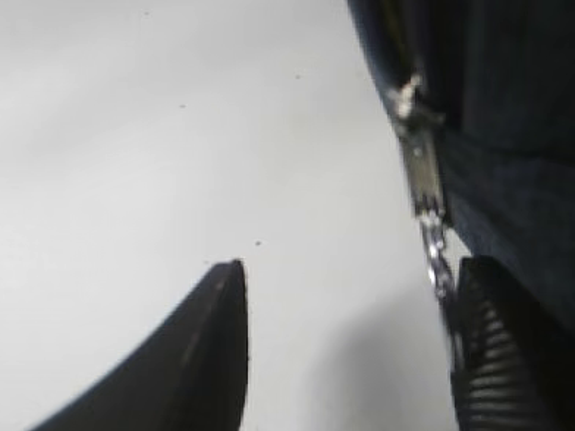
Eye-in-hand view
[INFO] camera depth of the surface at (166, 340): 0.093 meters.
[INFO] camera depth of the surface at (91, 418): 0.078 meters.
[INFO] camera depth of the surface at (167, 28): 0.240 meters.
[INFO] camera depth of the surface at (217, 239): 0.187 meters.
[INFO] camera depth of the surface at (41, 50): 0.251 meters.
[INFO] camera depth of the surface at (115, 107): 0.226 meters.
